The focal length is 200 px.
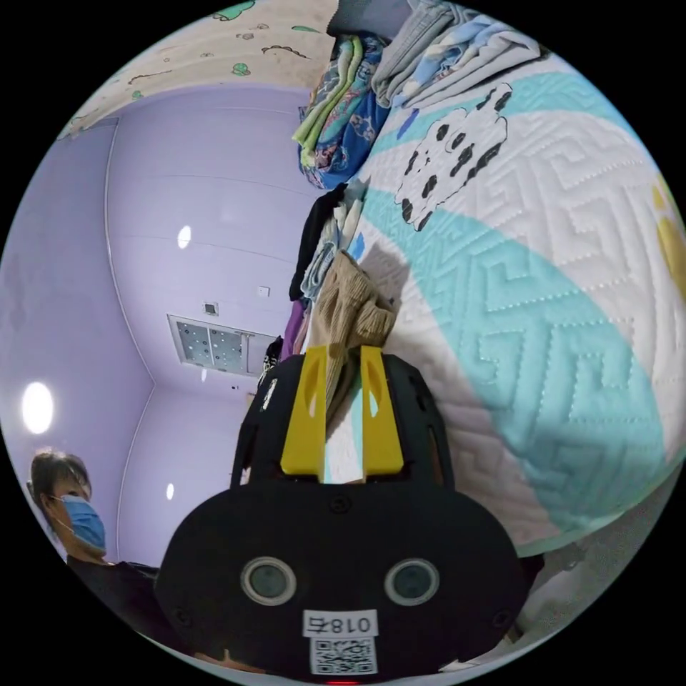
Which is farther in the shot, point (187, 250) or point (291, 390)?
point (187, 250)

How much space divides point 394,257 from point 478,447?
193mm

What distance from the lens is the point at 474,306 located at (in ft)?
0.28

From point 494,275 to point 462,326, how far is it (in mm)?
30

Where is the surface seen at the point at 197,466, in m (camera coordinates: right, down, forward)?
(-2.070, 1.625, 2.079)

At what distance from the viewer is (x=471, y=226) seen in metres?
0.09

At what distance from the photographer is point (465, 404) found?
0.08m

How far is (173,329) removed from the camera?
1.87m

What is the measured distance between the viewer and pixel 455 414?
0.284 feet

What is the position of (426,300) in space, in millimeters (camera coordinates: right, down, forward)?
(55, -33, 128)

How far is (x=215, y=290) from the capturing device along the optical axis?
1630mm

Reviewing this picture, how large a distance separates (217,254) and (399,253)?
179.8 centimetres

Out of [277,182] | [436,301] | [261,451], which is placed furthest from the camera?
[277,182]

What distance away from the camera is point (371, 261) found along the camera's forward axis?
0.27 m

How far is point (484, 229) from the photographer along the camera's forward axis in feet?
0.27

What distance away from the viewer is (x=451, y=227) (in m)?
0.11

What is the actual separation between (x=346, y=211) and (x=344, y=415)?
408mm

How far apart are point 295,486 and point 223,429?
340.1 cm

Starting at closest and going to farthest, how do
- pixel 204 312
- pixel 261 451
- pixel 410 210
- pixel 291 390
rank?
pixel 261 451 < pixel 291 390 < pixel 410 210 < pixel 204 312

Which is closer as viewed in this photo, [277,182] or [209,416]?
[277,182]

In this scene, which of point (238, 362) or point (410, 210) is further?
point (238, 362)

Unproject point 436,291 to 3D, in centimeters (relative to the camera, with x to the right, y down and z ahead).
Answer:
(5.8, -3.8, 11.9)

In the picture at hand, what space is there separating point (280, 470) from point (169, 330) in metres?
2.78
